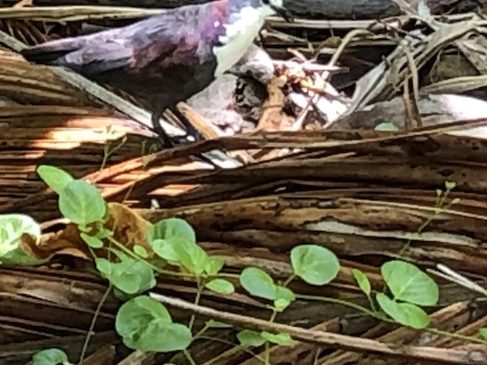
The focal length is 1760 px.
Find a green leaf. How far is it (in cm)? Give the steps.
Location: (150, 327)
Edge pixels: (117, 311), (188, 344)
Apparent size = √((188 - 117)² + (344 - 311)²) = 78 px
True size ≈ 5.8 cm
Distance = focal length × true size / apparent size = 1760 × 5.8 / 78 = 130.9 cm
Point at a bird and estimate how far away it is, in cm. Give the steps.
Location: (168, 49)
Edge pixels: (28, 60), (290, 17)
Apparent size = √((290 - 28)² + (60 - 17)²) = 266 px
True size ≈ 26.7 cm
Distance = focal length × true size / apparent size = 1760 × 26.7 / 266 = 176.7 cm
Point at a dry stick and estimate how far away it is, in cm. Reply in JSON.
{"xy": [338, 340], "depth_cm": 131.6}
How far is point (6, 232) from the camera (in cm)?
144.7
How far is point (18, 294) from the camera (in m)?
1.367
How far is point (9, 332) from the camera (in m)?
1.364
